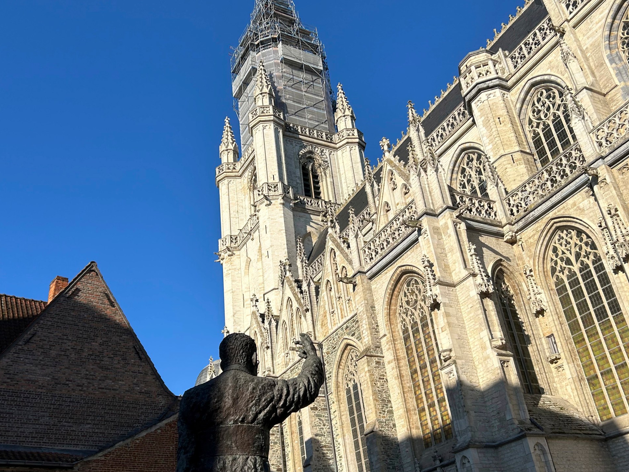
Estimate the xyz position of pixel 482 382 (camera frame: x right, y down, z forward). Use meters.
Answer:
(3.90, 3.41, 13.99)

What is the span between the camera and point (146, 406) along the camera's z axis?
16496 millimetres

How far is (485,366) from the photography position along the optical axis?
14.0 meters

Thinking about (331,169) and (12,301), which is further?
(331,169)

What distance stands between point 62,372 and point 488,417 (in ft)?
35.1

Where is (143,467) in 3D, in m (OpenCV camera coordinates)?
(-4.02, 5.46, 14.06)

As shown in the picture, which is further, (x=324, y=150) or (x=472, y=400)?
(x=324, y=150)

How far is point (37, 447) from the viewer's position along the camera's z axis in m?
14.1

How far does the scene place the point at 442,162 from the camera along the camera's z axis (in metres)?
22.9

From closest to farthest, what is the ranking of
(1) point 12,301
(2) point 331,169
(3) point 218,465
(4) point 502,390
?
(3) point 218,465, (4) point 502,390, (1) point 12,301, (2) point 331,169

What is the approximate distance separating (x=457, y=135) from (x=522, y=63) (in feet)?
11.2

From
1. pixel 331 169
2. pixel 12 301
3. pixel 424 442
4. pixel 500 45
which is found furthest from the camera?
pixel 331 169

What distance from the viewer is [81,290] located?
17169 millimetres

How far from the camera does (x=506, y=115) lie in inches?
758

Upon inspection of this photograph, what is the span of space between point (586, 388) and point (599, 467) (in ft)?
6.16

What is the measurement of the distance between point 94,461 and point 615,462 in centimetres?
1152

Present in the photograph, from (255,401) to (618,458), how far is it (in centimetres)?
1223

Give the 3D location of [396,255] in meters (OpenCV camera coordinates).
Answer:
(2.41, 0.56, 17.69)

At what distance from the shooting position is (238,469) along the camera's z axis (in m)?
3.62

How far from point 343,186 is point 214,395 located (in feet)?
112

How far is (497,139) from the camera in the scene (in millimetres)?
18867

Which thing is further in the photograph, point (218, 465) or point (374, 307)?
point (374, 307)

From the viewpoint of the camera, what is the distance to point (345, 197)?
36.7 metres
